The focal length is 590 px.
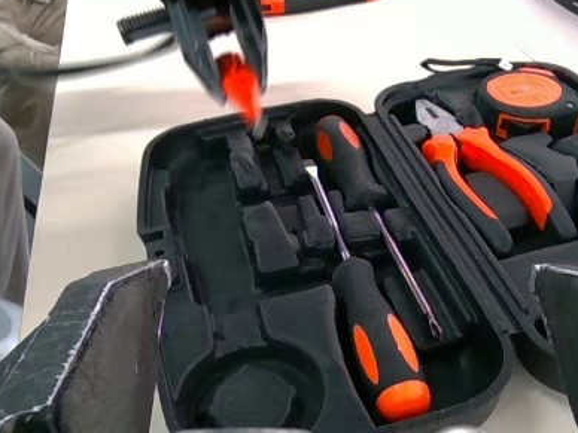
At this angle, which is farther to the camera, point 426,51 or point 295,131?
point 426,51

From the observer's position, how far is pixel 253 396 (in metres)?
0.234

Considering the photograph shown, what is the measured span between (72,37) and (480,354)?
51.6cm

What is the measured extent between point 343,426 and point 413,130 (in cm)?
20.6

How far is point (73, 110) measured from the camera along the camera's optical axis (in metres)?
0.473

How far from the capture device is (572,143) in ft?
1.085

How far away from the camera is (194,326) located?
0.258 metres

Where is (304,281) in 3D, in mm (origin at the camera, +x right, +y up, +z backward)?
(8, -32, -289)

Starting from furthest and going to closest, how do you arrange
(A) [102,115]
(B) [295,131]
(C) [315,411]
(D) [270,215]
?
(A) [102,115]
(B) [295,131]
(D) [270,215]
(C) [315,411]

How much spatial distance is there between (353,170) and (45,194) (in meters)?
0.203

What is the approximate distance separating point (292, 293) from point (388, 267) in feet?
0.159

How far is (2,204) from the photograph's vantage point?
82.5 centimetres

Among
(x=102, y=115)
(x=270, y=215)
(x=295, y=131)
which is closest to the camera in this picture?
(x=270, y=215)

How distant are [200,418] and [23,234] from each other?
768 millimetres

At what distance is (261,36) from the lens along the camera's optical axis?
12.29 inches

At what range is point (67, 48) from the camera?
22.62 inches

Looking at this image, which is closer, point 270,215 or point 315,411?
point 315,411

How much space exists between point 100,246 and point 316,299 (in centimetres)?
14.7

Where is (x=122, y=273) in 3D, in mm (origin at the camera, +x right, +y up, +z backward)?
(-24, -8, -87)

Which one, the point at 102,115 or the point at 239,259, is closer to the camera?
the point at 239,259

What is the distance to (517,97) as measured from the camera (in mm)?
364

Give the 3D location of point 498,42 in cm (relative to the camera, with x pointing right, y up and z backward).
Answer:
(18.0, 15.0, -51.0)

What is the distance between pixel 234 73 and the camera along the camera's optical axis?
0.304 metres
